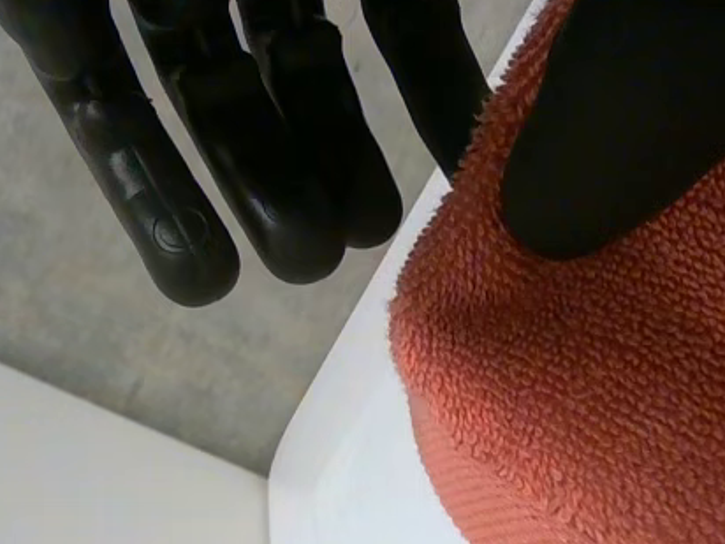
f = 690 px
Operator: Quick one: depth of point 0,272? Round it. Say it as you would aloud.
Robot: Fifty-seven centimetres.
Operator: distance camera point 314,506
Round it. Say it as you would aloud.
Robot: Forty-seven centimetres.
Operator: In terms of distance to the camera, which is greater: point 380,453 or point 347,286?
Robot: Point 347,286.
